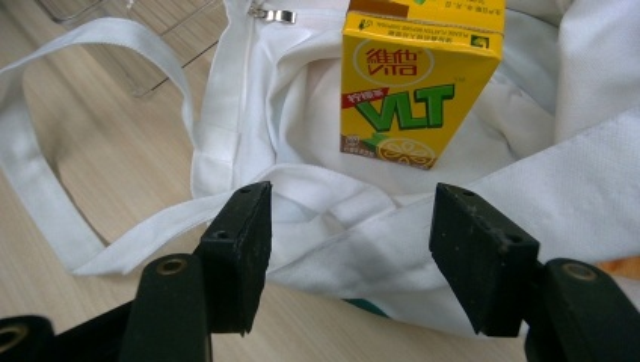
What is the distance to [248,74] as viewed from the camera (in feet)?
0.798

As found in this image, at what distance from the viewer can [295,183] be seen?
0.590 ft

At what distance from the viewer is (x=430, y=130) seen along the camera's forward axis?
17.9cm

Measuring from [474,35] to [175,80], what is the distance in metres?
0.156

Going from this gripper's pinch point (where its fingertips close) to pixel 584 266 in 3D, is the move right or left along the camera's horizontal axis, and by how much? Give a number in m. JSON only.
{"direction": "right", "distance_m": 0.044}

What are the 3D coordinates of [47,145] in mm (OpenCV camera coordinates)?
(-210, -27, 251)

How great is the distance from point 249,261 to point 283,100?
15.6 cm

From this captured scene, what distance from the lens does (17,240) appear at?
0.737 feet

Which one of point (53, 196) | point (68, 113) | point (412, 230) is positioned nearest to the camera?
point (412, 230)

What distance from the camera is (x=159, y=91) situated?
0.260m

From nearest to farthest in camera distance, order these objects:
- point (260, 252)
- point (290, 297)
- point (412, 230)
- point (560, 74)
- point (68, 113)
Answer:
point (260, 252), point (412, 230), point (560, 74), point (290, 297), point (68, 113)

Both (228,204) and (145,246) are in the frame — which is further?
(145,246)

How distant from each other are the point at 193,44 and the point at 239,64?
0.063 metres

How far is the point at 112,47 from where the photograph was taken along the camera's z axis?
0.926 feet

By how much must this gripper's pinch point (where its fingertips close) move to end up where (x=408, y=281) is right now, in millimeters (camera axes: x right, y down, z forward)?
(28, 35, 22)

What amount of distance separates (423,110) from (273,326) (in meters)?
0.146

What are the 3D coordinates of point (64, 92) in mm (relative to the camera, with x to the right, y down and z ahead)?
(-211, -73, 269)

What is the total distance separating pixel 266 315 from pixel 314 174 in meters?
0.090

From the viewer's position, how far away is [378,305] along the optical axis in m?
0.162

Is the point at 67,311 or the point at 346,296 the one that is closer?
the point at 346,296

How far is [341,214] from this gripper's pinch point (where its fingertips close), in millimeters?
29

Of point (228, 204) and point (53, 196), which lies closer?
point (228, 204)

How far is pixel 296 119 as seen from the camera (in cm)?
21.3

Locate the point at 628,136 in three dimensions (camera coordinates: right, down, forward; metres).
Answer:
(0.100, -0.014, 0.106)

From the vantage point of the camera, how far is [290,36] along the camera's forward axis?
242 mm

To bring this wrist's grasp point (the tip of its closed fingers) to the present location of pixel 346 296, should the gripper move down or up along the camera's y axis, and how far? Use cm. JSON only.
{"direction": "down", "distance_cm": 4.4}

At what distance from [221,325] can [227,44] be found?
21.0 cm
